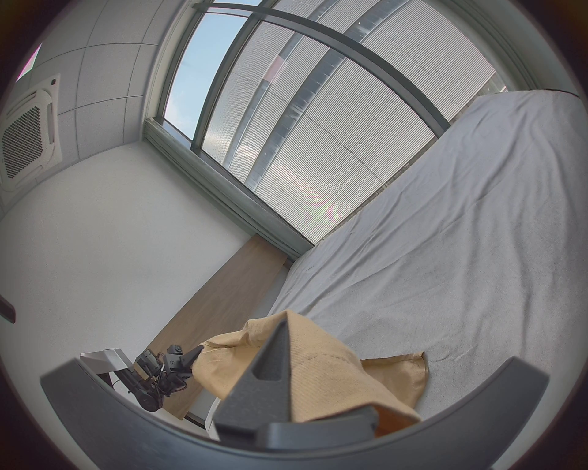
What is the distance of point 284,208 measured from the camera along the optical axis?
4.783ft

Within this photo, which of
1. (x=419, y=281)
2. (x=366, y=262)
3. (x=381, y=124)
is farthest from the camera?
(x=381, y=124)

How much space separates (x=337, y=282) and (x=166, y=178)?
1.874 metres

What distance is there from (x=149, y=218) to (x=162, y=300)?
70.5cm

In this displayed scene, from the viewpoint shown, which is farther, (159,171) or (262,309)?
(159,171)

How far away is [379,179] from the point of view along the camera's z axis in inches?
40.93

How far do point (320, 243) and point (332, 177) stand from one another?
0.537 m

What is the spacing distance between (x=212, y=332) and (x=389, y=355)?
0.983 meters

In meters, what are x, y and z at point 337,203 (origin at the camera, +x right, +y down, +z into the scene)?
(0.361, -0.263, 1.249)

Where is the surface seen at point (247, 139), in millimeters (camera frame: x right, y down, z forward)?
(-407, -853, 1250)

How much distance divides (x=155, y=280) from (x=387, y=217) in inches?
56.48

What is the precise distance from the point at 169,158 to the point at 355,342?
7.164 ft

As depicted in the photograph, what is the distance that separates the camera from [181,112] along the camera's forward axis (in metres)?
1.324

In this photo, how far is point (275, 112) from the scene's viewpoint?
3.460ft

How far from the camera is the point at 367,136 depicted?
0.930 metres

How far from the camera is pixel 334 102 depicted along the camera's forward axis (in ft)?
2.911

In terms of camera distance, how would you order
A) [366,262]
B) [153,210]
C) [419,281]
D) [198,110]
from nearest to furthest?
1. [419,281]
2. [366,262]
3. [153,210]
4. [198,110]

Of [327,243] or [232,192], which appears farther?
[232,192]

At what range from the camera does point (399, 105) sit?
73.9cm

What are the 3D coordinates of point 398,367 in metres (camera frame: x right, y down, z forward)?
(0.188, 0.235, 0.198)

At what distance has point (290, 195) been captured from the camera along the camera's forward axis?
1373 mm

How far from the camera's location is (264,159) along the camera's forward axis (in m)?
1.297

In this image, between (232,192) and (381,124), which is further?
(232,192)
